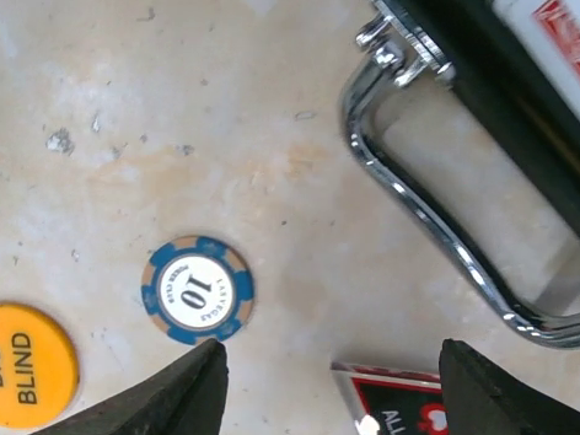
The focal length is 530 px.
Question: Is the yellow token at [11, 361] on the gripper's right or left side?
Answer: left

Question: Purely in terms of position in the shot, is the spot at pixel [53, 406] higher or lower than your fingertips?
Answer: Lower.

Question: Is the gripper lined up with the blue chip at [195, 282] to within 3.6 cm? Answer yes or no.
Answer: No.

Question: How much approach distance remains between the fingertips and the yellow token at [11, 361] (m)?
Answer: 0.022

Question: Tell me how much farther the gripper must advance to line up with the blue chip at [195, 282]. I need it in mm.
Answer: 40

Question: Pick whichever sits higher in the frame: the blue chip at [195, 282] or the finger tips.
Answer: The blue chip at [195, 282].

